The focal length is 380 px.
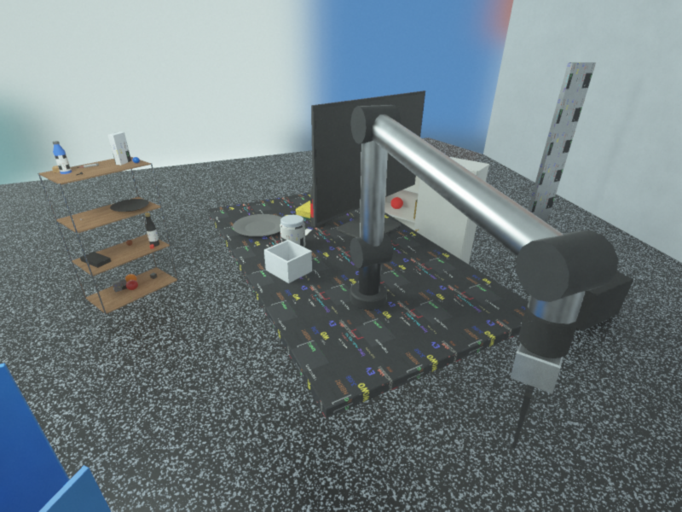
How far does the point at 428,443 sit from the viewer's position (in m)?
1.669

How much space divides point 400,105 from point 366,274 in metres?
0.705

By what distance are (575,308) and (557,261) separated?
0.262 feet

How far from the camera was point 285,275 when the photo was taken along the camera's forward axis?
114.0 centimetres

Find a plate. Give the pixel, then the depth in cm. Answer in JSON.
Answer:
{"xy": [258, 224], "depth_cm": 149.4}

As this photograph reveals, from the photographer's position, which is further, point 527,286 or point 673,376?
point 673,376

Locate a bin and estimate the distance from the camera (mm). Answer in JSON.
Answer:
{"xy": [291, 266], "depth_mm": 1128}

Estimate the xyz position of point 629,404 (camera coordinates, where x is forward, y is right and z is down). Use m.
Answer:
(1.867, 1.413, 0.728)

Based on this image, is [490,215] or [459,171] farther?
[459,171]

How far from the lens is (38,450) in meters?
1.135

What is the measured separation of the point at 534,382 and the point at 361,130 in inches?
23.07

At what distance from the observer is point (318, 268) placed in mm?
1221

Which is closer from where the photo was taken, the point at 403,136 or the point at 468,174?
the point at 468,174

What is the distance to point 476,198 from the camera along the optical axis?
1.919ft

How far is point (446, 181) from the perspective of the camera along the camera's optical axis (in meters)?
0.635

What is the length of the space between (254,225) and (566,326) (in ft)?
3.915

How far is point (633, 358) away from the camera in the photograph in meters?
2.145

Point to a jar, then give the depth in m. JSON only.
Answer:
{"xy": [293, 229], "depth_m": 1.273}

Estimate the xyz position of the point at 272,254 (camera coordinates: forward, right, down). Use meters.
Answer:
(1.149, -0.207, -0.004)

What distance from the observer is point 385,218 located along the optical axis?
1.559 meters
